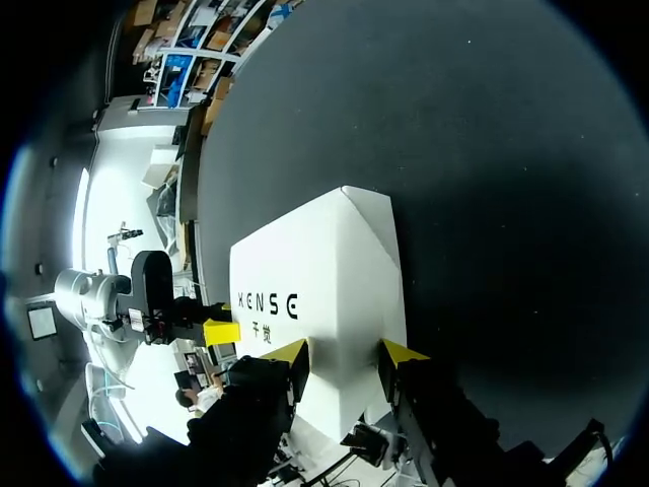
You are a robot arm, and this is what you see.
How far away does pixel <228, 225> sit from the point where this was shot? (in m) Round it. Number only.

0.37

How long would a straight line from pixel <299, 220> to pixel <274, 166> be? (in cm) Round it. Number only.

15

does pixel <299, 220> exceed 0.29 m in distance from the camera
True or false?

false

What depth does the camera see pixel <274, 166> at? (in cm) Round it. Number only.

23

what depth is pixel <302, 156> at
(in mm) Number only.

190

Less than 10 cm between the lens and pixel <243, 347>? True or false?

false

